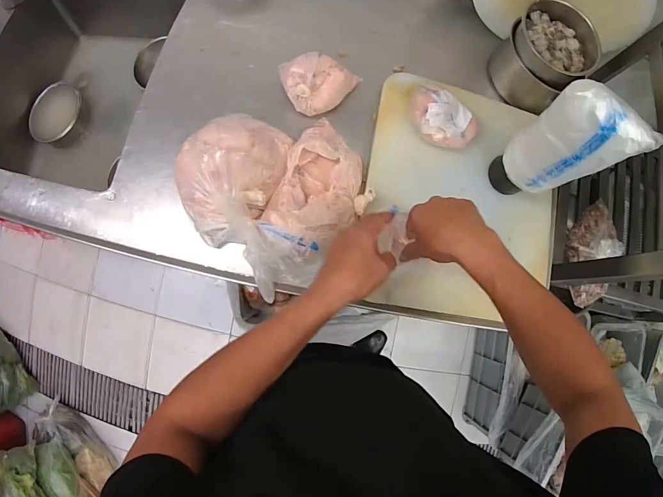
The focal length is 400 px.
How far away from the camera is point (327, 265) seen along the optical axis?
46.1 cm

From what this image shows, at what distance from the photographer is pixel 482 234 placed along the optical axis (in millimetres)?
426

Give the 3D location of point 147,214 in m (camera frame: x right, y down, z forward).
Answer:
(-0.305, -0.054, 0.599)

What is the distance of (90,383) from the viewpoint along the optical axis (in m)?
1.36

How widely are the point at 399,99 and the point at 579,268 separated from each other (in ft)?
1.85

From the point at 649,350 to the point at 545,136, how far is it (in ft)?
5.01

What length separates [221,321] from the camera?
57.53 inches

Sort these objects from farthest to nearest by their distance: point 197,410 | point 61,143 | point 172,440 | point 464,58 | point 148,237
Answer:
1. point 61,143
2. point 464,58
3. point 148,237
4. point 197,410
5. point 172,440

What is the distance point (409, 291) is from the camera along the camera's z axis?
0.60m

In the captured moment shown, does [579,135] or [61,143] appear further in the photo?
[61,143]

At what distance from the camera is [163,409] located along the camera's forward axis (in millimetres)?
345

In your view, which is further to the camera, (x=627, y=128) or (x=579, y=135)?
(x=579, y=135)

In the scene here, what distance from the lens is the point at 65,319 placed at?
134.0 centimetres

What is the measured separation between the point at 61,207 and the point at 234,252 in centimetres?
33.8

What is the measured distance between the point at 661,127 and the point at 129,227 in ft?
3.08

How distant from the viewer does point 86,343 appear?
1.35 metres

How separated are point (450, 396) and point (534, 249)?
1113 millimetres

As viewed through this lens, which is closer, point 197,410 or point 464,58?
point 197,410

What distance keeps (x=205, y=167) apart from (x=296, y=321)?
0.26 metres

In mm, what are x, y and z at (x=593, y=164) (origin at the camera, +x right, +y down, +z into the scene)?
(325, -104, 402)

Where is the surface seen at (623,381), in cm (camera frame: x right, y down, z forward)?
(109.9, 52.4, 113.5)

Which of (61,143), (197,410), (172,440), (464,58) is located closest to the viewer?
(172,440)

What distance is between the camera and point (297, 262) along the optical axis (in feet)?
1.88
